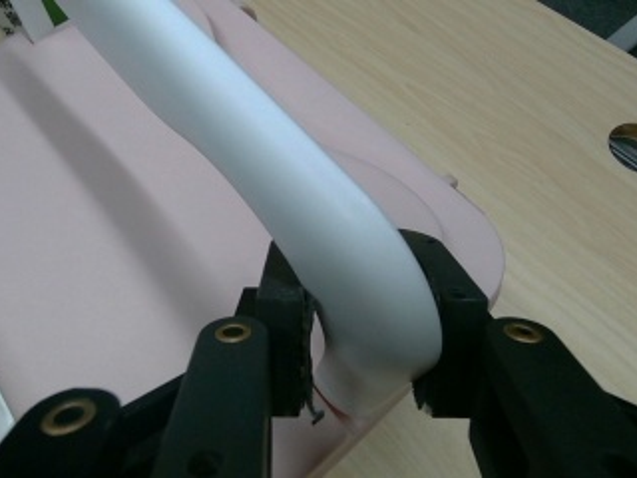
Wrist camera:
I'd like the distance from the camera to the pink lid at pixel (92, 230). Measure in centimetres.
I'd say 16.1 centimetres.
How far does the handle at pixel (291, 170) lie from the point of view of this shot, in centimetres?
The depth is 7.4 centimetres.
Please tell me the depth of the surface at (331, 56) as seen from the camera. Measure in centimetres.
Roughly 38.1 centimetres.
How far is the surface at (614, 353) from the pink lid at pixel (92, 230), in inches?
About 11.9 inches, straight-line.
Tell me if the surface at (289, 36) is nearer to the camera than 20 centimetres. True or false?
False
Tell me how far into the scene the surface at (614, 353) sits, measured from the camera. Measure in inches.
Around 10.7 inches.
